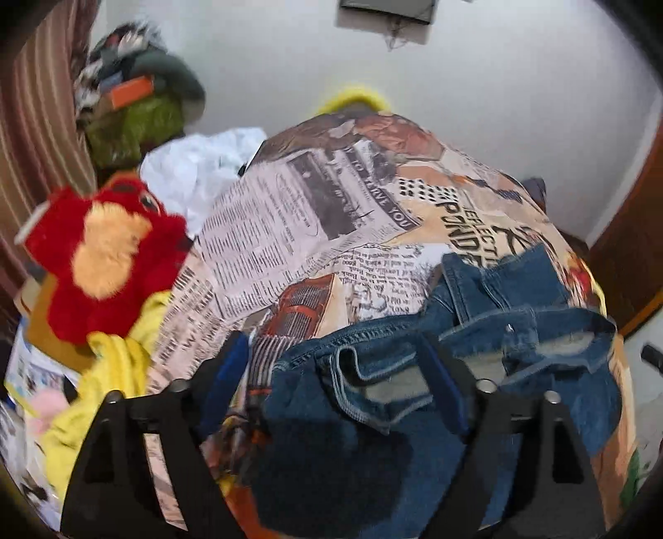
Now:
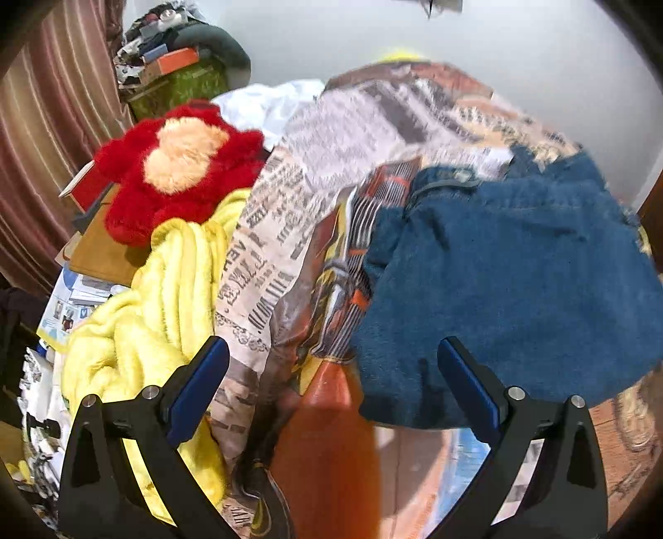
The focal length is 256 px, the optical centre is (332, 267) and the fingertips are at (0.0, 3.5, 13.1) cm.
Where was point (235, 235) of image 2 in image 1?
[151, 373]
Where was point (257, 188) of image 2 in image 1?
[168, 313]
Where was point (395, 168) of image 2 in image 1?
[302, 294]
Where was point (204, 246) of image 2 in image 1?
[128, 372]
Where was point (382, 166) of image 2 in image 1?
[289, 291]
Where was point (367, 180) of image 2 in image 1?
[270, 314]
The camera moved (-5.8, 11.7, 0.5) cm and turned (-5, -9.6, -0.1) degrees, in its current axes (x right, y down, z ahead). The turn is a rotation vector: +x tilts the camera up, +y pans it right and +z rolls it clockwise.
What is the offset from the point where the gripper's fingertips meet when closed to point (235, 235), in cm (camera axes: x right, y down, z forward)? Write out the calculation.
Match in image 1: (151, 373)
Lens distortion: too large to triangulate
Estimated depth ≈ 22.3 cm
Right of the camera ≈ -8.9 cm
Down from the camera ≈ -2.9 cm
Offset = (right, down, depth) - fingertips = (-8.9, -2.9, 22.3) - (0.0, 3.5, 13.1) = (-8.9, -6.4, 9.2) cm
Between the fingers? no
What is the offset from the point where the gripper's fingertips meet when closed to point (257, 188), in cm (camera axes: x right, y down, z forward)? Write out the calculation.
Match in image 1: (168, 313)
Lens distortion: too large to triangulate
Estimated depth ≈ 26.6 cm
Right of the camera ≈ -8.3 cm
Down from the camera ≈ -8.8 cm
Offset = (right, down, depth) - fingertips = (-8.3, -8.8, 26.6) - (0.0, 3.5, 13.1) = (-8.3, -12.3, 13.5) cm
Between the fingers? no
